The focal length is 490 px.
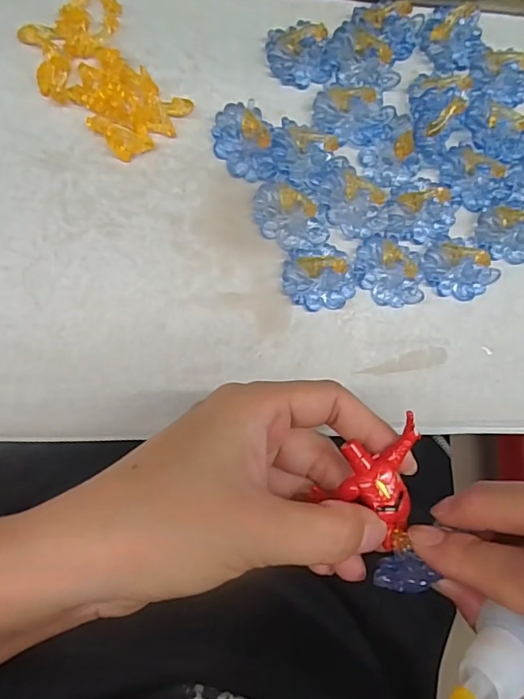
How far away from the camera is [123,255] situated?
22.1cm

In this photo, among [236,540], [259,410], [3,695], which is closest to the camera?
[236,540]

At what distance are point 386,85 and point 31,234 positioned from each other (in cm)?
18.5

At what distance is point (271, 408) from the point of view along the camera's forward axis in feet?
0.542

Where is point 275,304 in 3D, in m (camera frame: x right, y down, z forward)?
(0.006, -0.021, 0.231)

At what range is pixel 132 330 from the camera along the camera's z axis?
0.219 metres

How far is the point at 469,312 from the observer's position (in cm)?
24.5

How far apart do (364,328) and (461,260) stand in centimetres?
6.0

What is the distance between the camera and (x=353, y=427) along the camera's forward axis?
7.17 inches

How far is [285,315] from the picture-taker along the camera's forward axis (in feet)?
0.757

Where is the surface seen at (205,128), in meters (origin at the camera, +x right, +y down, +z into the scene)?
(-0.027, -0.105, 0.233)

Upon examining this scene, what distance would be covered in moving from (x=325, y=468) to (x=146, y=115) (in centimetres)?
17.5

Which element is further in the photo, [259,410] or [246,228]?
[246,228]

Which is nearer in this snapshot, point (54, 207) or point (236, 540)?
point (236, 540)

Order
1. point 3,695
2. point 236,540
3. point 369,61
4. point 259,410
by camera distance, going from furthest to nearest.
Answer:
1. point 369,61
2. point 3,695
3. point 259,410
4. point 236,540

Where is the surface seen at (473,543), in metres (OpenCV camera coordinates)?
(0.066, 0.060, 0.152)

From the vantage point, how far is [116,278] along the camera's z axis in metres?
0.220

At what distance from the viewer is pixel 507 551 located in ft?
0.469

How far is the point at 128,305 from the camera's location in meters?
0.220

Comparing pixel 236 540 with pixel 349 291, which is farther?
pixel 349 291

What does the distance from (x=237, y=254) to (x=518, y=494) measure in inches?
5.88

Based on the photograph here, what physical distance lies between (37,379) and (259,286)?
0.348 feet

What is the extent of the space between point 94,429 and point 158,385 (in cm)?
3.3
